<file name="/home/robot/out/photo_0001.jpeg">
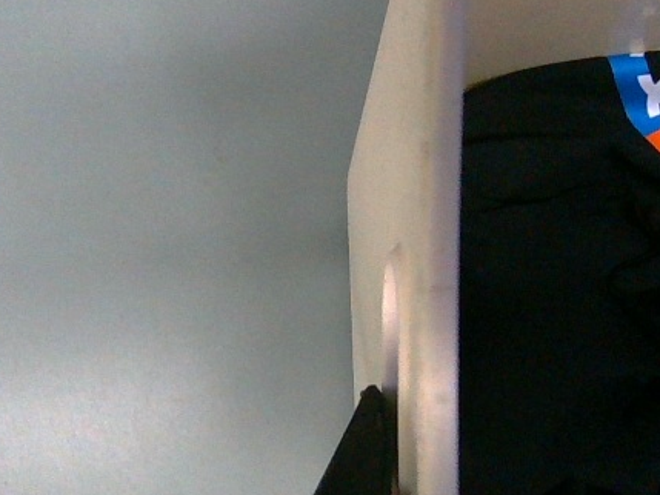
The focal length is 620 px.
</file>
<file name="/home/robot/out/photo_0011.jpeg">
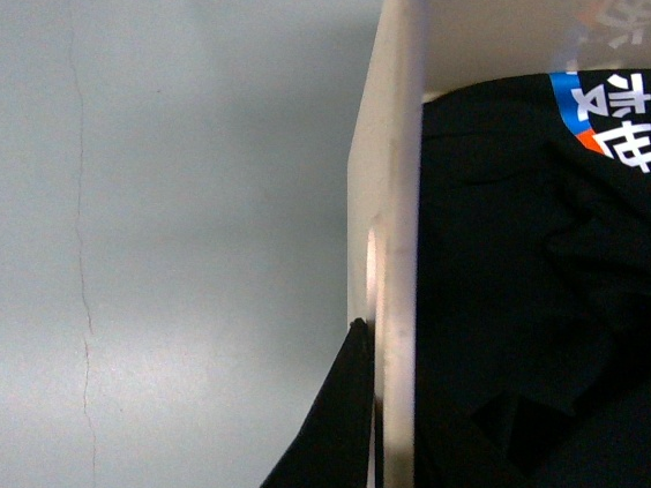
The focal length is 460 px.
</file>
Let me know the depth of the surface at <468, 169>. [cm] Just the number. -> 25.0
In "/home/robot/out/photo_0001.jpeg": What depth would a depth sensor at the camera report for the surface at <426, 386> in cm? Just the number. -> 6.6
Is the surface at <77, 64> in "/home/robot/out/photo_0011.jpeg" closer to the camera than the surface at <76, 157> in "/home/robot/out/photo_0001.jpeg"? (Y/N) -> N.
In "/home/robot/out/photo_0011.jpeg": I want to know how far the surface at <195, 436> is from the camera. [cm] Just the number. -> 31.4
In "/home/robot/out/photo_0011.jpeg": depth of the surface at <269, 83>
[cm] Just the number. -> 33.8
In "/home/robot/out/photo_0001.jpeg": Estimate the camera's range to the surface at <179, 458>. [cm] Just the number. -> 27.9
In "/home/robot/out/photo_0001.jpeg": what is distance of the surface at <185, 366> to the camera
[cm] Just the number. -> 28.3
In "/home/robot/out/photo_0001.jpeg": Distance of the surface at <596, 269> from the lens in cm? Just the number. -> 25.0
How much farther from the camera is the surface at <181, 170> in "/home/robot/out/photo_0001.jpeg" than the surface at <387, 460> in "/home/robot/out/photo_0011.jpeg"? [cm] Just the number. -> 22.4
